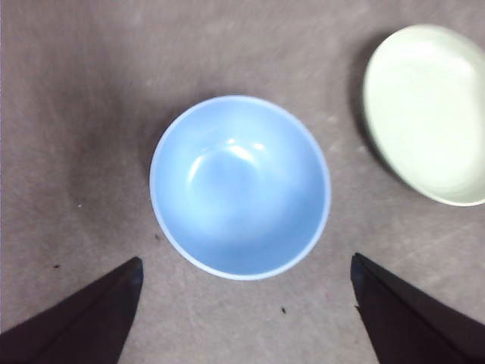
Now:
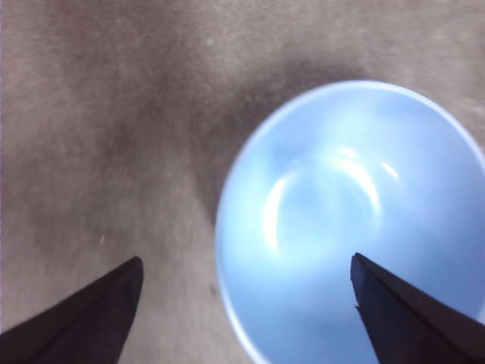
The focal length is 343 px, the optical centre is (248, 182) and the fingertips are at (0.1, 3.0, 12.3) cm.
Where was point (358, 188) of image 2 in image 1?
[247, 163]
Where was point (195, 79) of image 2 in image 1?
[139, 104]
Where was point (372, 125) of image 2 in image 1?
[247, 123]
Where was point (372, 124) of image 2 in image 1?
[249, 124]
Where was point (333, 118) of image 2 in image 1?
[223, 120]
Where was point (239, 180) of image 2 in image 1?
[164, 160]
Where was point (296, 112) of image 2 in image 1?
[196, 115]
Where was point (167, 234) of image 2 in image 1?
[124, 201]
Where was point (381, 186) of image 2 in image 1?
[261, 161]
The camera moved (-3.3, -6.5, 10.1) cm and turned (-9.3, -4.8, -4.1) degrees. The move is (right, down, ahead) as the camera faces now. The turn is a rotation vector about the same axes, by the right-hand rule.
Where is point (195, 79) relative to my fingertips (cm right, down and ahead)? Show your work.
Same point in image 1: (139, 104)
Lens distortion: small
Without the rotation = (139, 104) rotated by (9.3, 4.8, 4.1) degrees = (173, 38)
Disparity in y = 38 - 79 = -41 px
Pixels from centre = 38 - 182 = -144 px
Depth = (focal length · move down - pixels from centre · move ahead) / disparity = (343 · (-6.5) - (-144) · 10.1) / (-41) = (-2229.5 - (-1454.4)) / (-41) = -775.1 / (-41) = 18.9 cm
Right of the camera = (x - centre x) · depth / focal length = (195 - 248) · 18.9 / 343 = -2.9 cm
Down from the camera = (y - centre y) · depth / focal length = (79 - 182) · 18.9 / 343 = -5.7 cm
Offset = (right, down, depth) - fingertips = (-2.9, -5.7, 18.9) - (0.1, 3.0, 12.3) = (-3.0, -8.7, 6.6) cm
Would the fingertips close on that exact spot? no
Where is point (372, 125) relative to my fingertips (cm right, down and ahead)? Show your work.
Same point in image 1: (247, 123)
Lens distortion: small
Without the rotation = (247, 123) rotated by (9.3, 4.8, 4.1) degrees = (283, 64)
Disparity in x = 283 - 372 = -89 px
Pixels from centre = 283 - 248 = 35 px
Depth = (focal length · move right - pixels from centre · move ahead) / disparity = (343 · (-3.3) - 35 · 10.1) / (-89) = (-1131.9 - 353.5) / (-89) = -1485.4 / (-89) = 16.7 cm
Right of the camera = (x - centre x) · depth / focal length = (372 - 248) · 16.7 / 343 = 6.0 cm
Down from the camera = (y - centre y) · depth / focal length = (125 - 182) · 16.7 / 343 = -2.8 cm
Offset = (right, down, depth) - fingertips = (6.0, -2.8, 16.7) - (0.1, 3.0, 12.3) = (5.9, -5.8, 4.4) cm
Would the fingertips close on that exact spot? no
